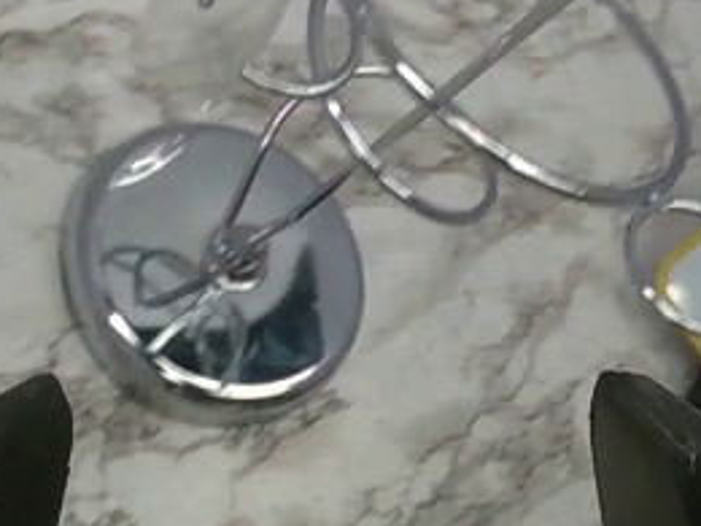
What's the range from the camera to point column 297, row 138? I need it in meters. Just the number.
0.560
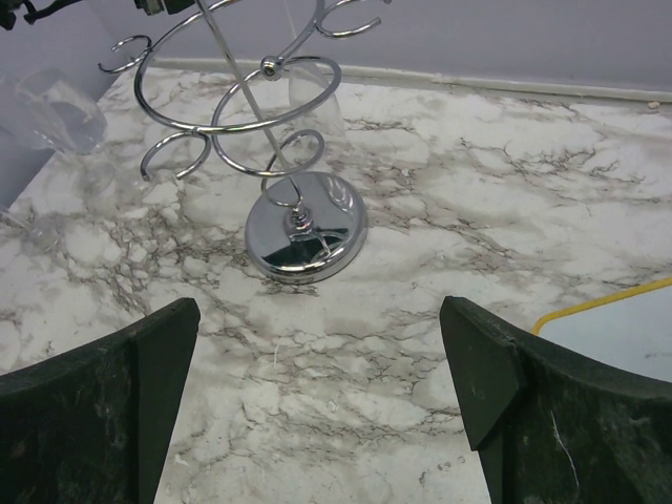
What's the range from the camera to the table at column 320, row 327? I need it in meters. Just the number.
0.430
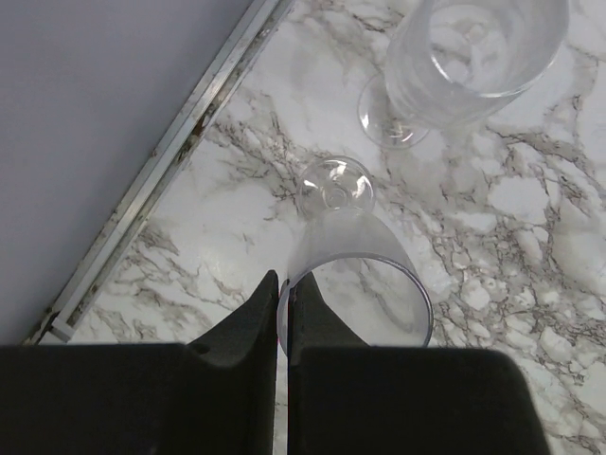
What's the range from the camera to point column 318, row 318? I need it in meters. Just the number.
0.093
